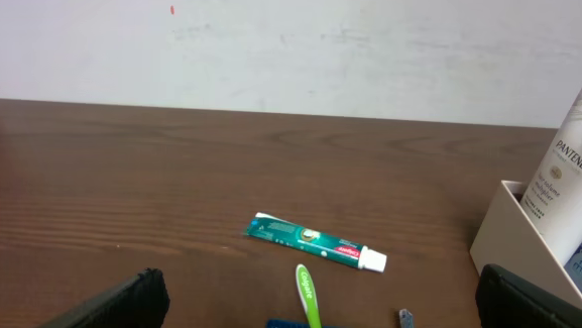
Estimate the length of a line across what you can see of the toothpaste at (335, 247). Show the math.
True size: about 14.0 cm
Endpoints: (252, 223), (385, 263)
Size in pixels = sqrt((385 - 252)^2 + (263 - 223)^2) = 139 px
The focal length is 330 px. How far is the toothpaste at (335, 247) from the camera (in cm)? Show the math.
Distance = focal length * true size / size in pixels = 330 * 14.0 / 139 = 33.2 cm
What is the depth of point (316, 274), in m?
0.305
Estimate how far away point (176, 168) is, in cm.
43.6
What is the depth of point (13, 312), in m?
0.252
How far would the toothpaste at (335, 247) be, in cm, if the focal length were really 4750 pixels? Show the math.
Distance = focal length * true size / size in pixels = 4750 * 14.0 / 139 = 478.4 cm
